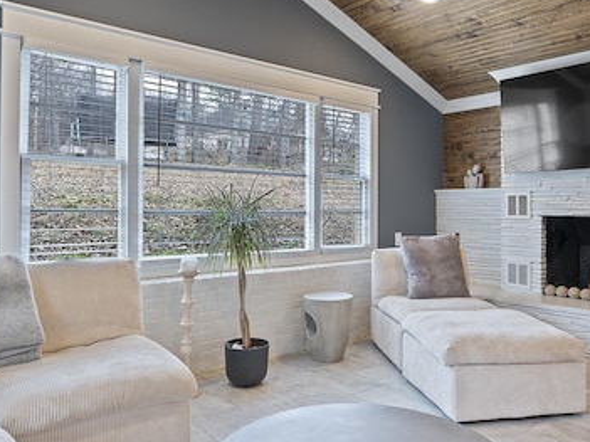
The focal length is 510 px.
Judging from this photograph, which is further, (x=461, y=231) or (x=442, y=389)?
(x=461, y=231)

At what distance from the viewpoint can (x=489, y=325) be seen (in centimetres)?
316

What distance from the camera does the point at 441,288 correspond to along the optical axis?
13.3ft

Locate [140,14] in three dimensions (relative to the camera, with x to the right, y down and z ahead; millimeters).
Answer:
(-1079, -1460, 3642)

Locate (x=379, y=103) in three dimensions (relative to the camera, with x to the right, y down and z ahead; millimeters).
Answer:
(866, -1198, 5112)

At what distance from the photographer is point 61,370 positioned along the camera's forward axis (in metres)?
2.40

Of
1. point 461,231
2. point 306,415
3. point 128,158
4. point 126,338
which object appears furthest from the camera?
point 461,231

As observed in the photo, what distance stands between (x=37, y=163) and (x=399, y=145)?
3415 millimetres

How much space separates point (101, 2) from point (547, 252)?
4.36 metres

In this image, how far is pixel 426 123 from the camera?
558 centimetres

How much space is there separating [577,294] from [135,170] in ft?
12.9

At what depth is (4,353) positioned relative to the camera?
253 centimetres

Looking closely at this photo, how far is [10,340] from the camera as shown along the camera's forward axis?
253 centimetres

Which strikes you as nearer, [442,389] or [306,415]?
[306,415]

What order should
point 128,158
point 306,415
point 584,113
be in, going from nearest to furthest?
point 306,415 → point 128,158 → point 584,113

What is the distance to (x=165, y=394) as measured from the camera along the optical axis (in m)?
2.43

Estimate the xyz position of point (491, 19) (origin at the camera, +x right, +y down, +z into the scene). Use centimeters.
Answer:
(169, -172, 422)

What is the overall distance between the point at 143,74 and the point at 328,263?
7.35ft

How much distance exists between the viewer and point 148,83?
3686 mm

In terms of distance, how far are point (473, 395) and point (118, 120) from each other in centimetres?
290

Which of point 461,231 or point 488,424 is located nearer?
point 488,424

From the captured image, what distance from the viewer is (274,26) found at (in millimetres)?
4355

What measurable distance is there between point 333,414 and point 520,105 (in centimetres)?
377
